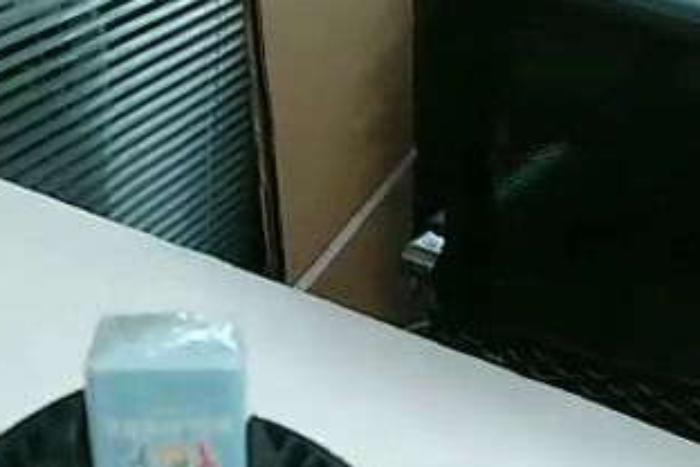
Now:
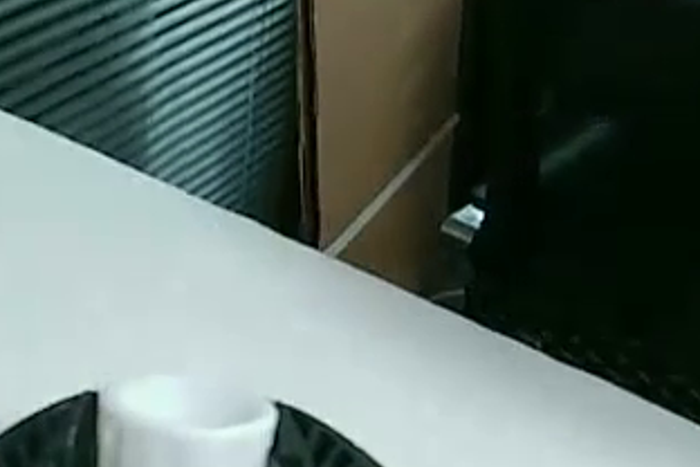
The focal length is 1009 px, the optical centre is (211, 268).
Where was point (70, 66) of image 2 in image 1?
[25, 120]
